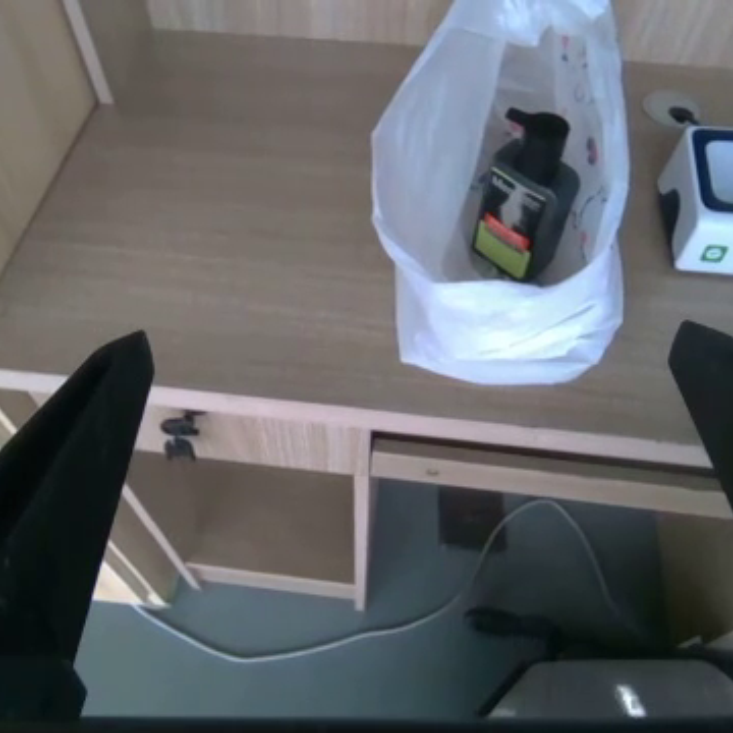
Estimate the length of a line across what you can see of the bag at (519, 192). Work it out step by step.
Physical size ≈ 16.5 cm
Edges: (373, 192), (626, 192)
Size in pixels = 626 - 373 = 253 px
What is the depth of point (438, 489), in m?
1.18
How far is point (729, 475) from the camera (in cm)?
10.8
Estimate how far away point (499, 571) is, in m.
1.09
